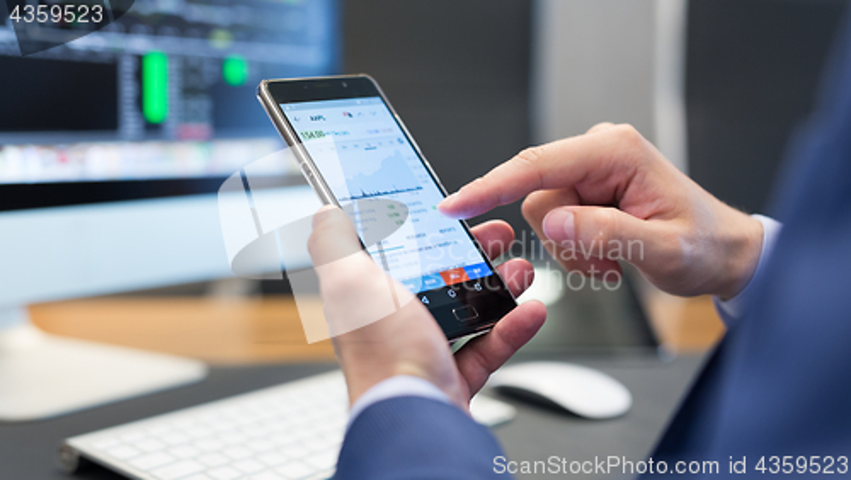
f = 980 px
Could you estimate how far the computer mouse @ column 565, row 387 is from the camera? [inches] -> The depth is 26.0 inches.
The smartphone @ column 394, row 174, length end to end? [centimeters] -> I make the smartphone @ column 394, row 174 about 17.5 centimeters.
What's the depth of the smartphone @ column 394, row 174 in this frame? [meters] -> It's 0.555 meters away.
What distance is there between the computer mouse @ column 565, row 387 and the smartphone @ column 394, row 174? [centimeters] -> I get 20.5 centimeters.
